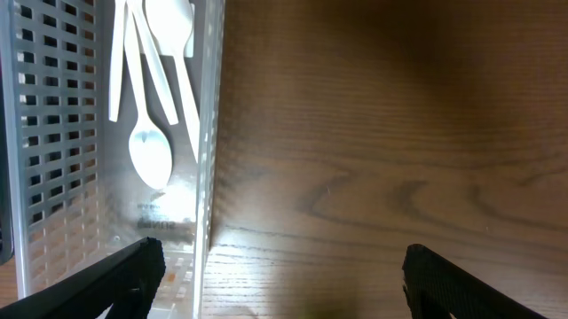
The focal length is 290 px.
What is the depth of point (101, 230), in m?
0.279
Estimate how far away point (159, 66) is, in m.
0.250
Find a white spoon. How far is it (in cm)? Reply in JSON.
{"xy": [148, 145], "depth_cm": 26.1}
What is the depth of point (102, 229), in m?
0.280
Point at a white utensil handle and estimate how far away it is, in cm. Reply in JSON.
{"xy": [188, 100], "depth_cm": 25.7}
